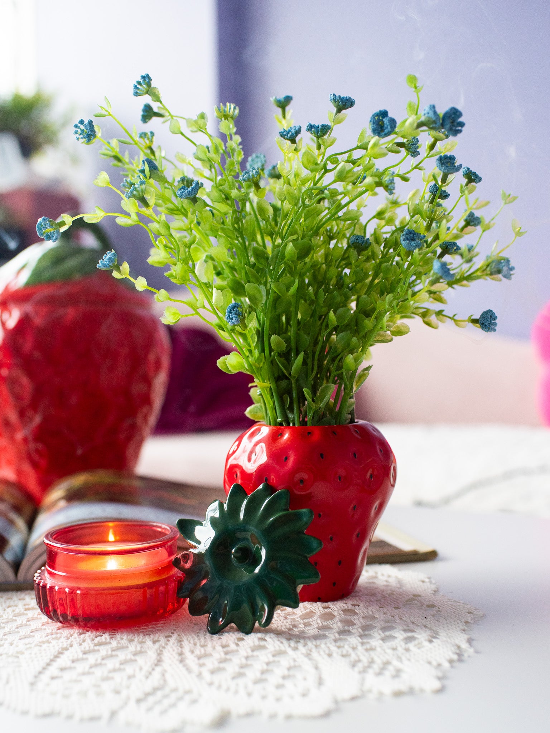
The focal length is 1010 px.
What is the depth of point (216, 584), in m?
0.554
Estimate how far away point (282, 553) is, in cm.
55.0
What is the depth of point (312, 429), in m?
0.580
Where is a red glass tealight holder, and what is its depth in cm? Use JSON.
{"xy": [109, 573], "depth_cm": 55.4}
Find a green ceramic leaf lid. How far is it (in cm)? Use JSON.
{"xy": [246, 558], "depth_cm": 56.2}
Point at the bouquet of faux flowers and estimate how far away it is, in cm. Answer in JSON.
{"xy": [304, 239], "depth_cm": 56.6}
